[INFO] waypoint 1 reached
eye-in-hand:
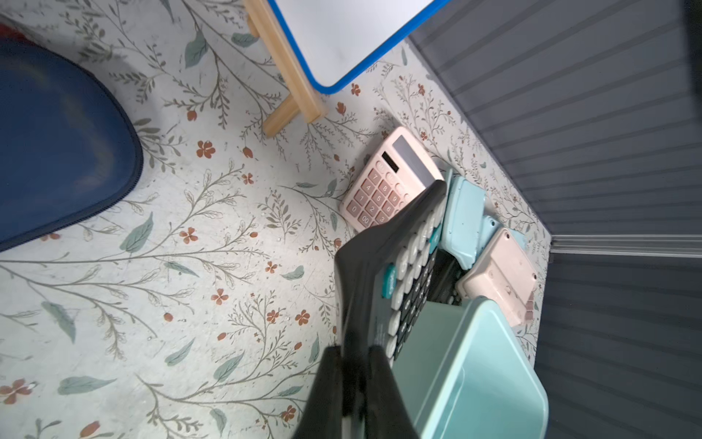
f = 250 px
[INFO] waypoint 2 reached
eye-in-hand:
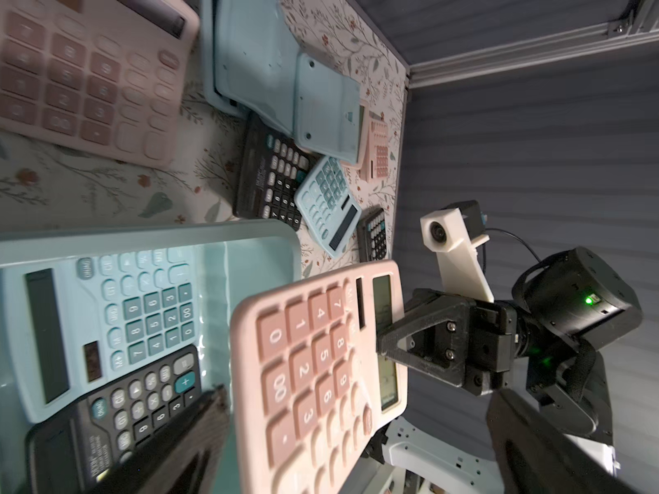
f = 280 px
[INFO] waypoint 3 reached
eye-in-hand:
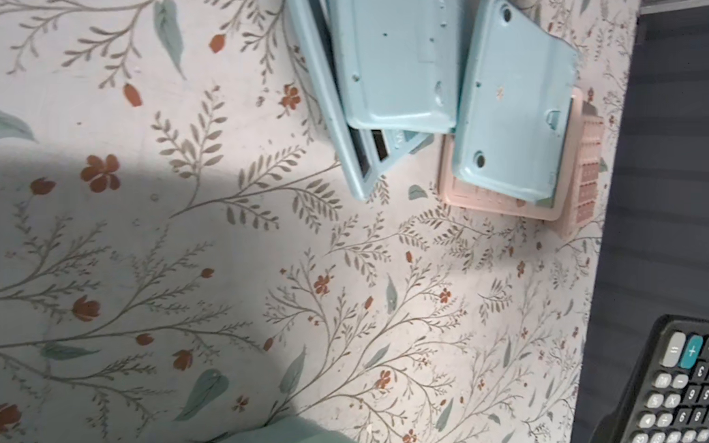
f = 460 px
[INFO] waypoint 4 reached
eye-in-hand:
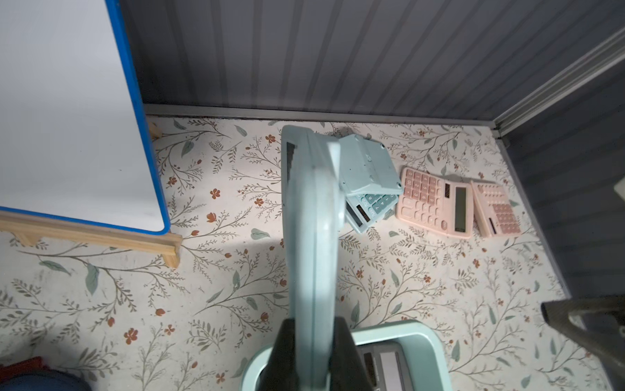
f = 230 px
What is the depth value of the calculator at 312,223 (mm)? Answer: The calculator at 312,223 sits about 58 millimeters away.
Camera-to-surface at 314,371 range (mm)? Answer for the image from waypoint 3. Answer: Somewhere near 315 millimeters.
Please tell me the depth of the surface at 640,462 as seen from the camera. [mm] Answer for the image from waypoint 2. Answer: Around 501 millimeters.
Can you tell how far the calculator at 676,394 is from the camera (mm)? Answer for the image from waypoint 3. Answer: I'd estimate 292 millimeters.
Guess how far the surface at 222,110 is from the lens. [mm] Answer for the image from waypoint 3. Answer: Approximately 252 millimeters.
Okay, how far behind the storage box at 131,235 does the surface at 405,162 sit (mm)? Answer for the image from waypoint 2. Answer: That's about 625 millimeters.
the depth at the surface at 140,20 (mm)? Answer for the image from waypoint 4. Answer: It's roughly 322 millimeters from the lens.
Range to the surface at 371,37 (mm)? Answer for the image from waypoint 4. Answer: It's about 392 millimeters away.
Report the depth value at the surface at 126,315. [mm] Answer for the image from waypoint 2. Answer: Its depth is about 278 millimeters.
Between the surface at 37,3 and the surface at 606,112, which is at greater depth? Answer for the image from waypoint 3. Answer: The surface at 606,112 is farther.
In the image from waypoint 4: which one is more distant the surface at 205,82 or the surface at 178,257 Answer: That would be the surface at 205,82.
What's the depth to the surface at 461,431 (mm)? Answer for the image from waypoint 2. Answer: Roughly 733 millimeters from the viewpoint.
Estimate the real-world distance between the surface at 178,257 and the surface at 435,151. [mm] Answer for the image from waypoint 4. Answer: Approximately 565 millimeters.
